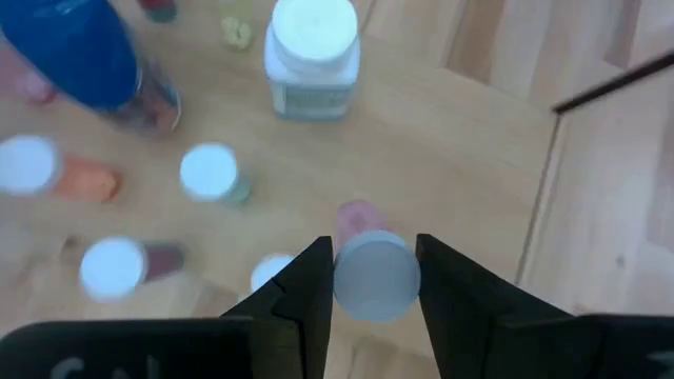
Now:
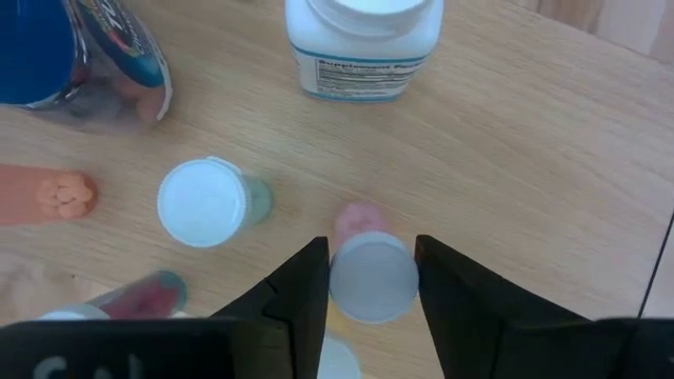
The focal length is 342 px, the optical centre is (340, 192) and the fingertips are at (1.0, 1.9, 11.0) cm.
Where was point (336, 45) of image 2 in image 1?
[294, 79]
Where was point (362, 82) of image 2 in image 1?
[314, 104]
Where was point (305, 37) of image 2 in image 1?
[276, 73]
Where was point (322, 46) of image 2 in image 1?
[286, 80]
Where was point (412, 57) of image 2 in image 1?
[342, 88]
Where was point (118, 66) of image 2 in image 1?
[155, 90]
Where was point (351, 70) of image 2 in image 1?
[306, 96]
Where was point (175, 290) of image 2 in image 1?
[174, 256]
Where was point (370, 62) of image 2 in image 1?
[316, 90]
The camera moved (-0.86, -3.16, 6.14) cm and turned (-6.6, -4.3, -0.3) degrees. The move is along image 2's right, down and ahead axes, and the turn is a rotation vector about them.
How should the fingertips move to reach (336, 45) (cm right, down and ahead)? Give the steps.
Match in image 1: (294, 79)
Lens distortion: small
Corrected for the turn = (294, 79) rotated by (6.6, 4.3, 0.3) degrees = (319, 34)
Parallax in x = 319 - 336 = -17 px
Pixels from centre = 319 - 340 = -21 px
Depth = (focal length × move right - pixels from centre × move ahead) / parallax = (342 × (-0.86) - (-21) × 6.14) / (-17) = (-294.12 - (-128.94)) / (-17) = -165.18 / (-17) = 9.7 cm
Right of the camera = (x - centre x) × depth / focal length = (336 - 340) × 9.7 / 342 = -0.1 cm
Down from the camera = (y - centre y) × depth / focal length = (45 - 192) × 9.7 / 342 = -4.2 cm
Offset = (right, down, depth) - fingertips = (-0.1, -4.2, 9.7) - (1.0, 1.9, 11.0) = (-1.1, -6.1, -1.3) cm
Between the fingers? no
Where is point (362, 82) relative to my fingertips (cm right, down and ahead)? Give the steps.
Match in image 1: (314, 104)
Lens distortion: small
Corrected for the turn = (314, 104) rotated by (6.6, 4.3, 0.3) degrees = (340, 61)
Parallax in x = 340 - 362 = -22 px
Pixels from centre = 340 - 340 = 0 px
Depth = (focal length × move right - pixels from centre × move ahead) / parallax = (342 × (-0.86) - 0 × 6.14) / (-22) = (-294.12 - 0) / (-22) = -294.12 / (-22) = 13.4 cm
Right of the camera = (x - centre x) × depth / focal length = (362 - 340) × 13.4 / 342 = 0.9 cm
Down from the camera = (y - centre y) × depth / focal length = (82 - 192) × 13.4 / 342 = -4.3 cm
Offset = (right, down, depth) - fingertips = (0.9, -4.3, 13.4) - (1.0, 1.9, 11.0) = (-0.1, -6.2, 2.4) cm
Between the fingers? no
